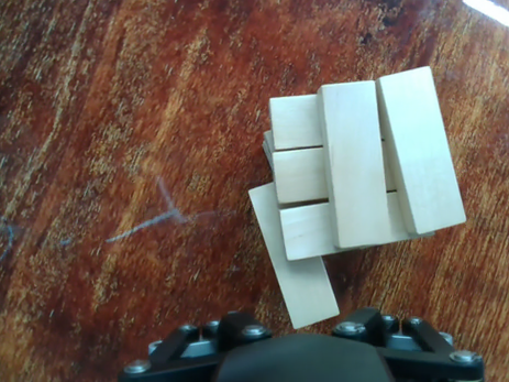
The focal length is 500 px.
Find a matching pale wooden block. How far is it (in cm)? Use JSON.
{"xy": [420, 163], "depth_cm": 23.1}
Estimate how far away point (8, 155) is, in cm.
30.3
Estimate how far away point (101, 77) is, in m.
0.31
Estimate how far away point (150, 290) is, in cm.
31.3
